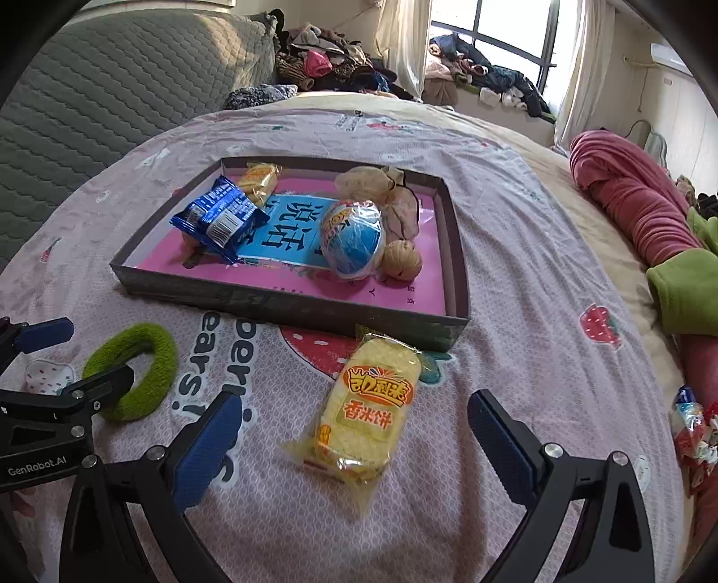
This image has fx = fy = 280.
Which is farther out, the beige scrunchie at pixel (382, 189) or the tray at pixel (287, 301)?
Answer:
the beige scrunchie
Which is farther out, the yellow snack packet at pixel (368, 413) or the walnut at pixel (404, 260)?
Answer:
the walnut
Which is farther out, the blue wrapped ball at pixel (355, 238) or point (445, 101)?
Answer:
point (445, 101)
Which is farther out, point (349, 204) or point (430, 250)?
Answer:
point (430, 250)
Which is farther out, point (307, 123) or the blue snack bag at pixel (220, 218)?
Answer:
point (307, 123)
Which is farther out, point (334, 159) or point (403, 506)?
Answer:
point (334, 159)
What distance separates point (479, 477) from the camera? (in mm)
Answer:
119 millimetres
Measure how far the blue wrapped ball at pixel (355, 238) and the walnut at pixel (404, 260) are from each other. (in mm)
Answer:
43 millimetres
